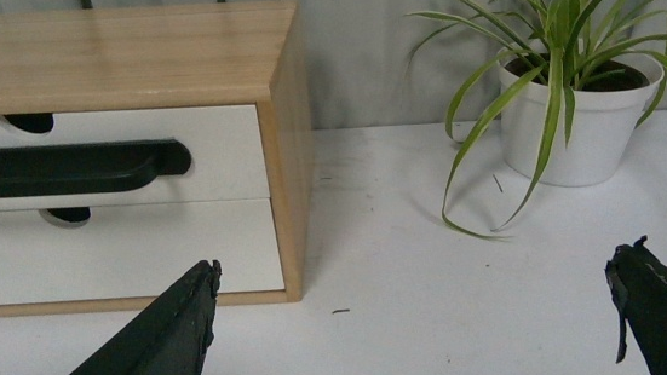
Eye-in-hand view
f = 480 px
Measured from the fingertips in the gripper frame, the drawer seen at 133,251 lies 0.191 m left, 0.199 m down and 0.228 m forward.
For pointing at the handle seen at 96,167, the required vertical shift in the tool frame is down.
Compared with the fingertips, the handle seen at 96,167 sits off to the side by 0.186 m left.
